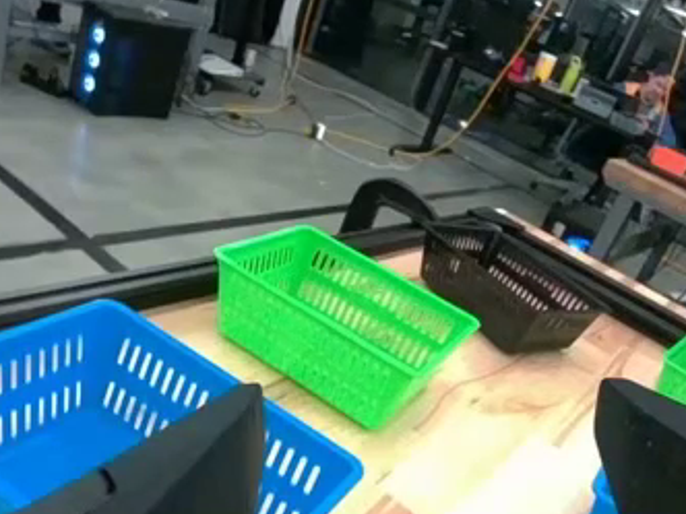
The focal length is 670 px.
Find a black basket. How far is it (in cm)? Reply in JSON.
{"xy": [474, 271], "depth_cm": 59.8}
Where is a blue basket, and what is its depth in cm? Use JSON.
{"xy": [23, 405], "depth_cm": 29.8}
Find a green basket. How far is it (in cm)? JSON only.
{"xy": [350, 360], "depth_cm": 39.4}
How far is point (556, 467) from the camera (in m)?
0.448
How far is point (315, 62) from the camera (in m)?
5.031
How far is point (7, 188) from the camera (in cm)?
242.5
